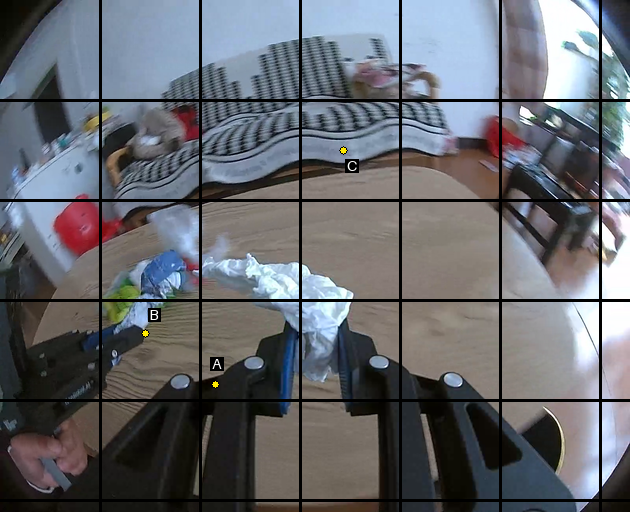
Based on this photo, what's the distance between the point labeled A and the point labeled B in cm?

About 31 cm.

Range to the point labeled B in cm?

About 28 cm.

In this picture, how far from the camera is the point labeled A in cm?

About 7 cm.

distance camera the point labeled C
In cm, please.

About 89 cm.

